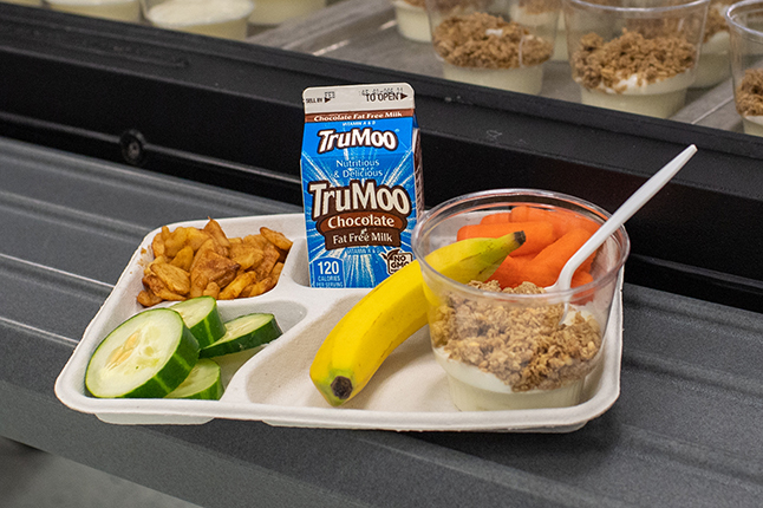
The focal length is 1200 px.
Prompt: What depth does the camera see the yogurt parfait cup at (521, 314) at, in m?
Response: 0.513 meters

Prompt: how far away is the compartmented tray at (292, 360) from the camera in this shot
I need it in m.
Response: 0.581 meters

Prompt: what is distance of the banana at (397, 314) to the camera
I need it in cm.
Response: 57.3 centimeters

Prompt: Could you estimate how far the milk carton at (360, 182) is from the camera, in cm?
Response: 59.9 centimeters

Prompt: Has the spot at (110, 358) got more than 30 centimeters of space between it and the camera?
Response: Yes

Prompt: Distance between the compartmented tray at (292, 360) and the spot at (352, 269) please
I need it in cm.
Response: 6.5 centimeters

